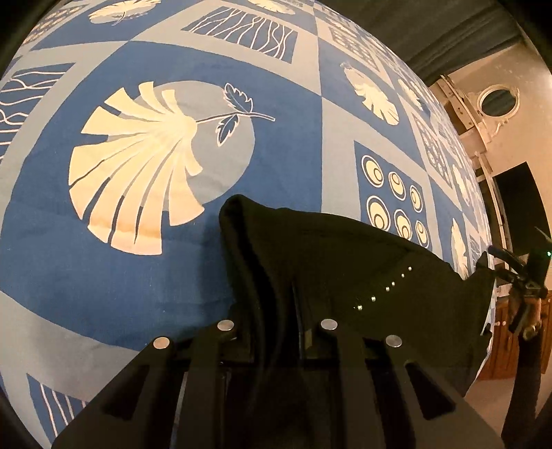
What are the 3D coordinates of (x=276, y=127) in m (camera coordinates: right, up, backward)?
(0.000, 0.091, -0.173)

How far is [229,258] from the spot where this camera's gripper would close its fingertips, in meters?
0.035

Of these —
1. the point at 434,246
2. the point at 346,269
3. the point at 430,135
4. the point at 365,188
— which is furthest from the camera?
the point at 430,135

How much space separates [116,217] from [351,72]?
0.458 m

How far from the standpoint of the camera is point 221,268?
0.121 metres

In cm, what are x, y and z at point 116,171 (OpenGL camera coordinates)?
(-10.2, 3.8, -10.3)

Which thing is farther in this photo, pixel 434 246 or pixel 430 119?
pixel 430 119

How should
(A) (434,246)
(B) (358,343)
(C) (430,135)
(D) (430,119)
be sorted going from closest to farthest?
(B) (358,343), (A) (434,246), (C) (430,135), (D) (430,119)

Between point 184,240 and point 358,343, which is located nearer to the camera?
point 358,343

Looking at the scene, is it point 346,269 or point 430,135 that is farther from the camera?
point 430,135

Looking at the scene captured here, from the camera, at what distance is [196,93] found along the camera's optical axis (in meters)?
0.148

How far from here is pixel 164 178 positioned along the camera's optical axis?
0.388 ft

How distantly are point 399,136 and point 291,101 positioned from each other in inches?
9.20

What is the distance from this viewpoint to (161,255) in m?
0.107

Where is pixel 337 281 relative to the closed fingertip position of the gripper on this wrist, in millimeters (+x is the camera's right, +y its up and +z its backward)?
(45, -2, -17)

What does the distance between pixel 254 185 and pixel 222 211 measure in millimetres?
37

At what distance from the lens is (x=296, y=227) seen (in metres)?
0.141

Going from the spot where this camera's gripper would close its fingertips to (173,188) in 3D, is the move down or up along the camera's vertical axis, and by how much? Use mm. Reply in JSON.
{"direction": "up", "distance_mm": 62}

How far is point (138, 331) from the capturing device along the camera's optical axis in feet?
0.292

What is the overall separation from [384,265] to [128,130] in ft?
0.786

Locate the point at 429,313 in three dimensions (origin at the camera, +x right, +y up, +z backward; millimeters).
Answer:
(191, -102, -199)

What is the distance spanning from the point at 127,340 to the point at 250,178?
0.436 ft

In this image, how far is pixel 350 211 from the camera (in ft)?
0.594

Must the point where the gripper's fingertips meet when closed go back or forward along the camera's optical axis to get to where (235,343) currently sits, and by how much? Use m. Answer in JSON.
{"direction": "back", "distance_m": 0.053}

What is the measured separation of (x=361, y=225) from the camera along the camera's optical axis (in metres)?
0.170

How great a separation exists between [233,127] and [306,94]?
0.411 feet

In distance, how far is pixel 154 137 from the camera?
0.397 feet
